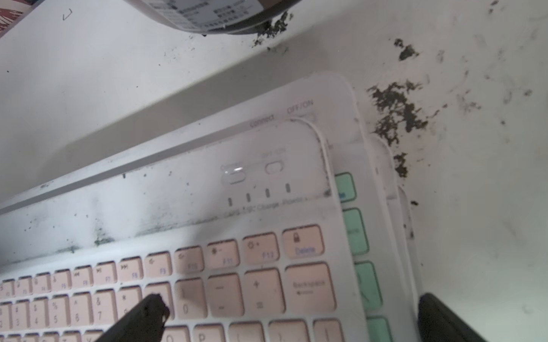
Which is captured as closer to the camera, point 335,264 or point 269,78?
point 335,264

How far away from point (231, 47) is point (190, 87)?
0.129 feet

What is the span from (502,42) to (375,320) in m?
0.129

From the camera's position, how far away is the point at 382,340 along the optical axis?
0.261 ft

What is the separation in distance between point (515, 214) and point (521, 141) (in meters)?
0.031

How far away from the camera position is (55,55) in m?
0.241

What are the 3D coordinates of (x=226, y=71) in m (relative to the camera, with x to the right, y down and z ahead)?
(-0.031, -0.062, 0.170)

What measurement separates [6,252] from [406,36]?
0.812ft

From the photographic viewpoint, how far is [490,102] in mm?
113

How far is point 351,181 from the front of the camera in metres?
0.084

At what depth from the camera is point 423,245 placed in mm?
122

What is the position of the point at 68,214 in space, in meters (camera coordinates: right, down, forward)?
(-0.100, 0.020, 0.133)

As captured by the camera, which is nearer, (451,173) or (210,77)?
(451,173)

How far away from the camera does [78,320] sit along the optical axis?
12.9cm

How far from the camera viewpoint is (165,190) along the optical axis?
0.358 feet

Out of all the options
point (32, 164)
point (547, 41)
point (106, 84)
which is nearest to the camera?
point (547, 41)

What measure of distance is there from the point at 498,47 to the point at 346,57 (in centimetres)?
7.0

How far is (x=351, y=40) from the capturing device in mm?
139

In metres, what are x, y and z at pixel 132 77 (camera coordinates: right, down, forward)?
(-0.108, -0.068, 0.202)

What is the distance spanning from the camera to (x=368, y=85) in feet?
0.442

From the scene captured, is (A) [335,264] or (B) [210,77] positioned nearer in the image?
(A) [335,264]

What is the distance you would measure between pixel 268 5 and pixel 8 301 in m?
0.203

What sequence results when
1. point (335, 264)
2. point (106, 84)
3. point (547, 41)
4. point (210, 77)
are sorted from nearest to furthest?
point (335, 264) < point (547, 41) < point (210, 77) < point (106, 84)
